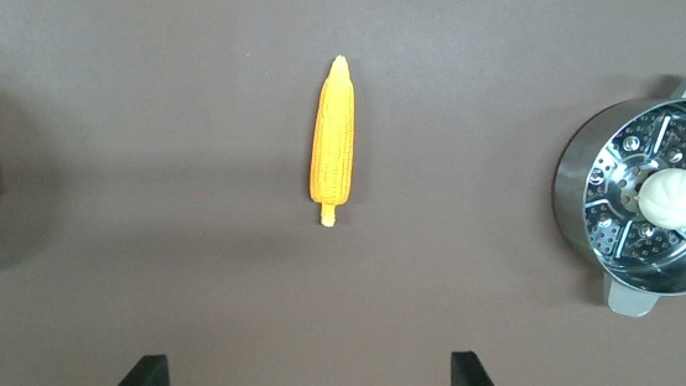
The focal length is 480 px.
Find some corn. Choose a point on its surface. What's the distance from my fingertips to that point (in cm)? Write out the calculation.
Where the fingertips would meet: pixel (312, 359), depth ≈ 16.4 cm
Corn: pixel (332, 140), depth ≈ 57.8 cm
Ahead = object depth - fingertip depth = 57.8 - 16.4 = 41.4 cm
Right of the fingertips ≈ -0.3 cm
Down from the fingertips ≈ -11.3 cm
Straight-line distance = √(ahead² + right² + down²) = √(41.4² + (-0.3)² + (-11.3)²) = 42.9 cm
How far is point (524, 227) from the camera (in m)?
0.640
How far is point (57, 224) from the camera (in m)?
0.630
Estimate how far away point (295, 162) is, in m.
0.620
